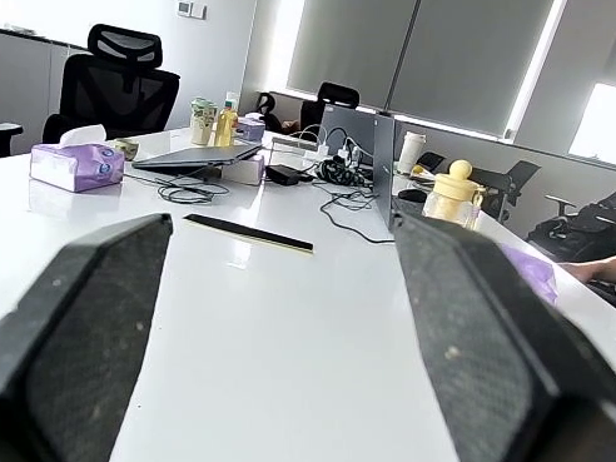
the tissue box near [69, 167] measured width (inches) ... 3.2
